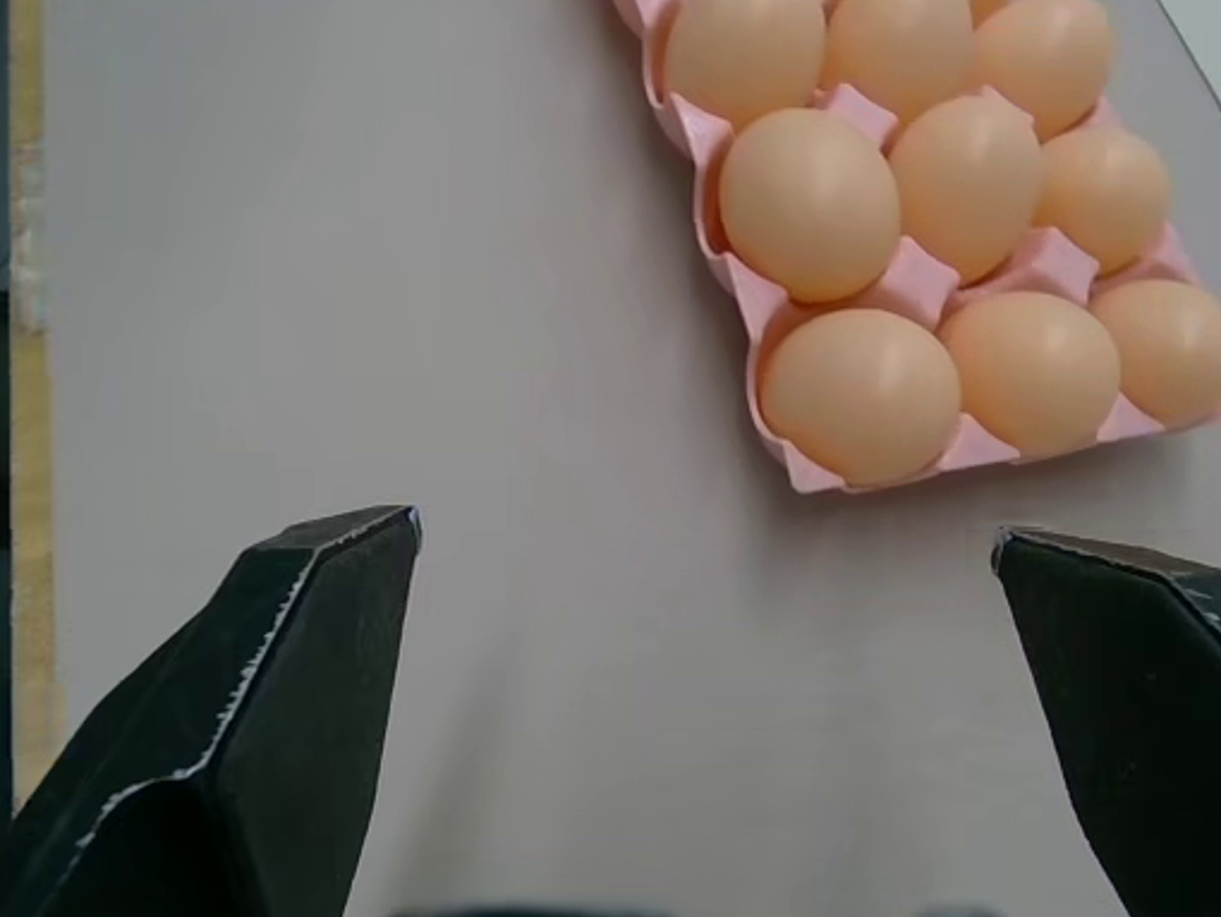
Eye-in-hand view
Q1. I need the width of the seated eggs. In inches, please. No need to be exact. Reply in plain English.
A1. A grasp on the seated eggs requires a jaw opening of about 2 inches.

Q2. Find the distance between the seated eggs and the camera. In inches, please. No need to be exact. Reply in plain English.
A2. Seen from the camera, the seated eggs lies at a depth of 8 inches.

